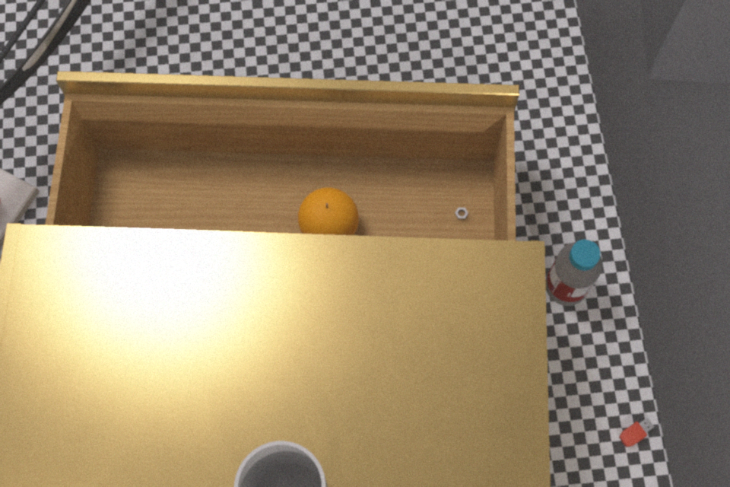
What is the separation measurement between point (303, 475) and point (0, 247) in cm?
49.6

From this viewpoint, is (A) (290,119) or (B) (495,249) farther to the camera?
(A) (290,119)

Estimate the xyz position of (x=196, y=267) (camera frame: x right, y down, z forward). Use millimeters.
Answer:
(-162, 23, 986)

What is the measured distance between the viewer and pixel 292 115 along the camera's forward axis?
111.0cm

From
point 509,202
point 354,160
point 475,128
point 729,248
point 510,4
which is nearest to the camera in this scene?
point 509,202

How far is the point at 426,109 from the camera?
1.091 m

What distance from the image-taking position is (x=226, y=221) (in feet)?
3.864

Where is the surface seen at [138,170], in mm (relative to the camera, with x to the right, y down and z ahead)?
(-264, -85, 1200)

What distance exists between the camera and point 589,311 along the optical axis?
1156mm

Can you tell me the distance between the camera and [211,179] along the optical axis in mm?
1196

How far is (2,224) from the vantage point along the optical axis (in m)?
1.179

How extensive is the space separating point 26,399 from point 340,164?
0.448 meters

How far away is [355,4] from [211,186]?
30.5cm

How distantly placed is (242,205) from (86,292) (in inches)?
10.12

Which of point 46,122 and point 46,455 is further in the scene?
point 46,122

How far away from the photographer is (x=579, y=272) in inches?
42.28

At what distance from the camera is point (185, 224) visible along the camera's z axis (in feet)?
3.860
